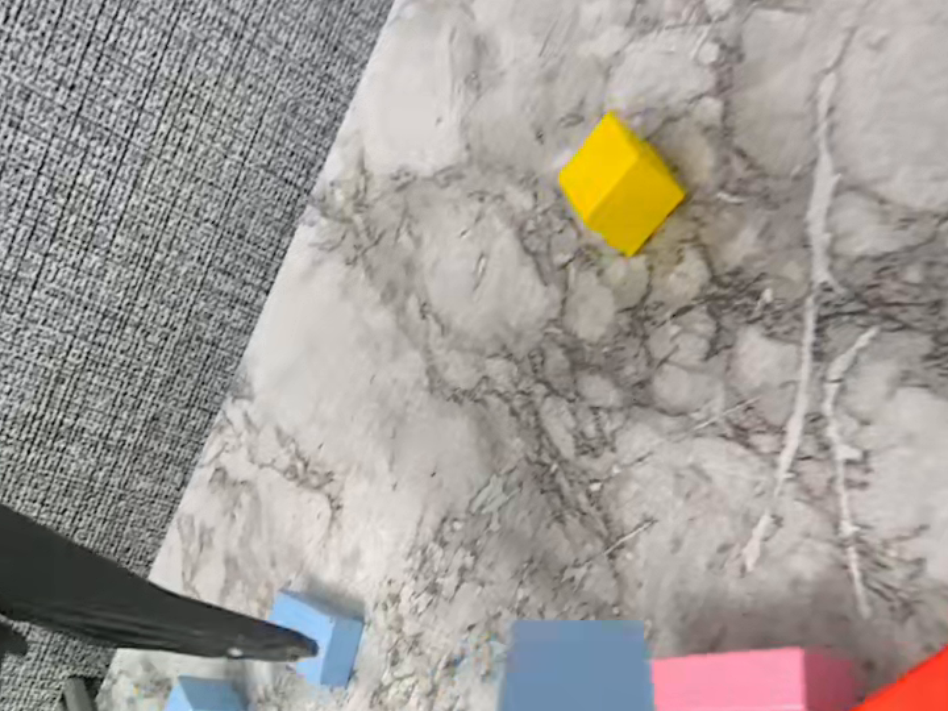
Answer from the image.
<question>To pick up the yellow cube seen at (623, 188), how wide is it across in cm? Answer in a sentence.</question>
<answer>The real width of the yellow cube seen at (623, 188) is roughly 4.0cm.</answer>
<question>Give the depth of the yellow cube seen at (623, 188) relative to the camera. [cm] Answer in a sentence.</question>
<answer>The scene depth at the yellow cube seen at (623, 188) is 32.2cm.</answer>
